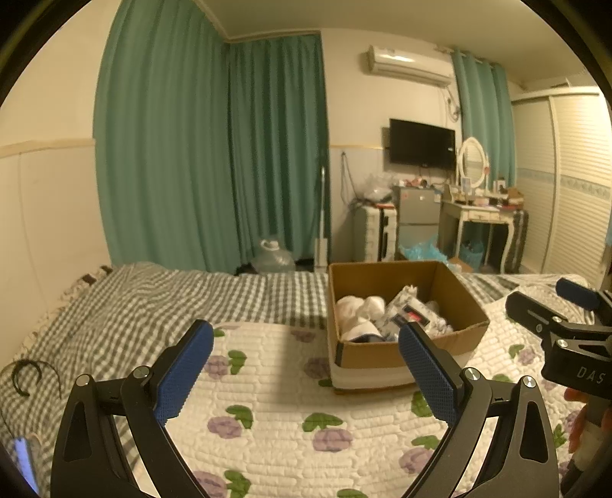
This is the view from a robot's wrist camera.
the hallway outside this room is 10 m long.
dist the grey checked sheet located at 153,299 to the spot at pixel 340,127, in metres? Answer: Around 2.02 m
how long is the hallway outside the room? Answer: 10 m
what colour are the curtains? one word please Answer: teal
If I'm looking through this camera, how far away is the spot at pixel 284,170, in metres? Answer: Around 2.06 m
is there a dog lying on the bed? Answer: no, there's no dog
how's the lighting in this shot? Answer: dim and warm, indoor light
